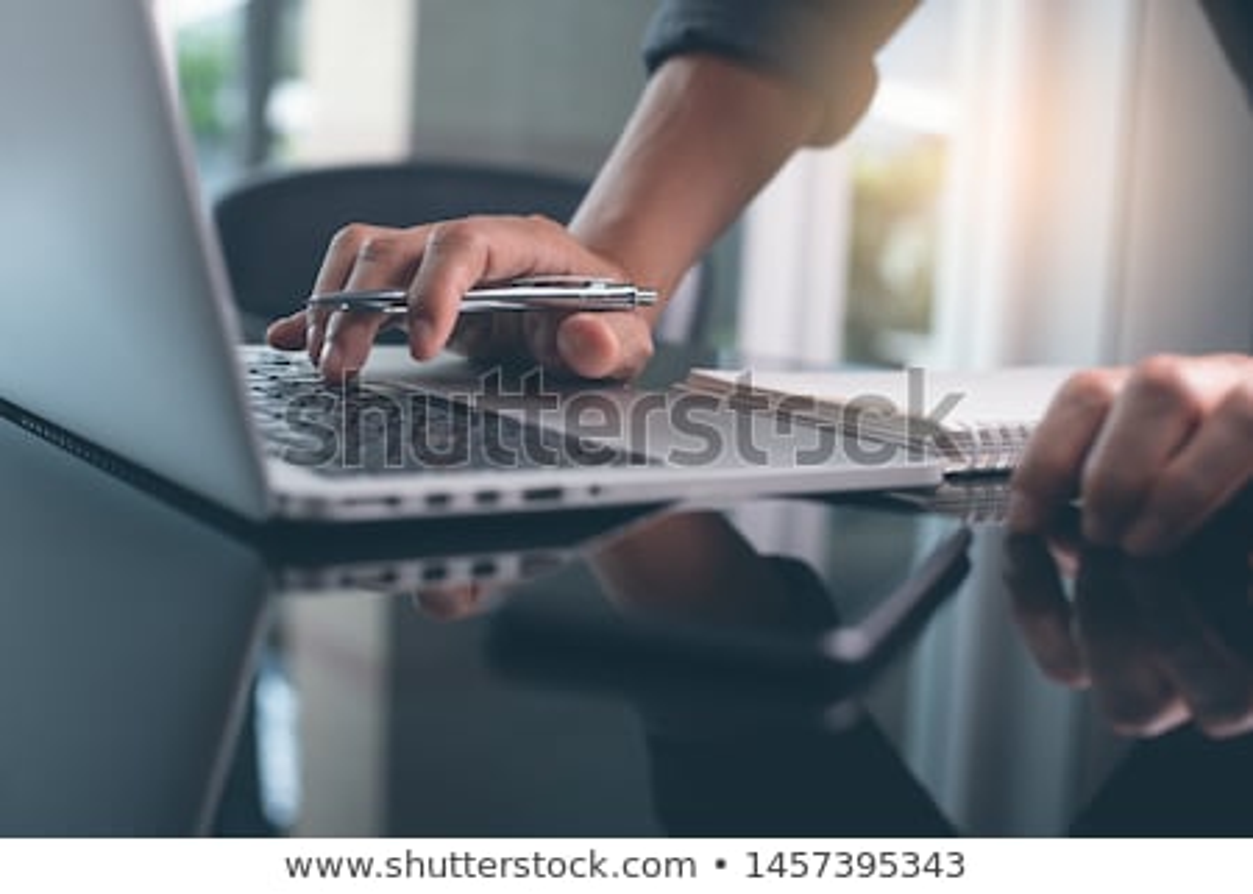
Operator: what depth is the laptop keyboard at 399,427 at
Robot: 882 millimetres
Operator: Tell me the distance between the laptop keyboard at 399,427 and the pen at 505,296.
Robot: 165 millimetres
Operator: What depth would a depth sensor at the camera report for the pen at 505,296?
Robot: 1033 millimetres
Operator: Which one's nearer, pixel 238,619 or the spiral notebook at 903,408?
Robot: pixel 238,619
